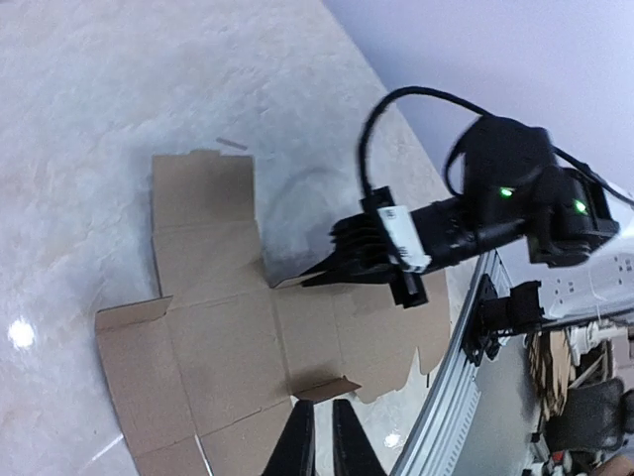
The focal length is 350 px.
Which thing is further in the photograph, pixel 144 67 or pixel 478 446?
pixel 478 446

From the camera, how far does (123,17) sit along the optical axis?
288 millimetres

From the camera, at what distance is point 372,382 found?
390 mm

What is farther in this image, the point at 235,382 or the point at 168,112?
the point at 168,112

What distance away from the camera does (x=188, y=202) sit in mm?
296

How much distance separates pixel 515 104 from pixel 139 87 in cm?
61.0

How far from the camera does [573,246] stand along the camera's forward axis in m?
0.214

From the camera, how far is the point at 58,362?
0.636 feet

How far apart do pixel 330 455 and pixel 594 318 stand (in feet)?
2.506

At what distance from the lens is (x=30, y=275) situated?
0.639 feet

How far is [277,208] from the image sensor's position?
367mm

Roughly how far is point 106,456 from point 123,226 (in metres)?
0.184

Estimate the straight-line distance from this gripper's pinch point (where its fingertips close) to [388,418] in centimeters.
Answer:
36.0

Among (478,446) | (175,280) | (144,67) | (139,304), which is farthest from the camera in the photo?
(478,446)

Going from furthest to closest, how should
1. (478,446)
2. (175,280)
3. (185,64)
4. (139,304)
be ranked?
(478,446)
(185,64)
(175,280)
(139,304)

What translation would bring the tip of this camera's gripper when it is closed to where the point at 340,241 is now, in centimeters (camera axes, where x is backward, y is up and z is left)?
(-11.8, 4.9, -1.2)

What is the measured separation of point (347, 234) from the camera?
211 mm

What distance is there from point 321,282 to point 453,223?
0.124 m

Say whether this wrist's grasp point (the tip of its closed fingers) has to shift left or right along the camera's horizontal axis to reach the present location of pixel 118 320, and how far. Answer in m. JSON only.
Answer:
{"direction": "left", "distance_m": 0.148}

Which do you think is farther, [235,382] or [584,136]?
[584,136]

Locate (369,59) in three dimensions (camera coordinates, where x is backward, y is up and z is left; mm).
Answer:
(-614, 348, -101)

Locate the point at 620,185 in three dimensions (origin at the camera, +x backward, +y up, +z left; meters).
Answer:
(-0.512, 0.105, -0.607)

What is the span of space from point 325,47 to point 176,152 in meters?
0.346

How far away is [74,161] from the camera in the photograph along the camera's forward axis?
23.6 cm

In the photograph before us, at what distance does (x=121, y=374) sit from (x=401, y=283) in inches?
9.09

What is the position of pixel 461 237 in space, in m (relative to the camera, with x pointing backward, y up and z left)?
(-0.266, 0.001, -0.115)

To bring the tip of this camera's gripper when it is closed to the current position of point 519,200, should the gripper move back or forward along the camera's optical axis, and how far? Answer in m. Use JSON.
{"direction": "forward", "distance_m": 0.123}
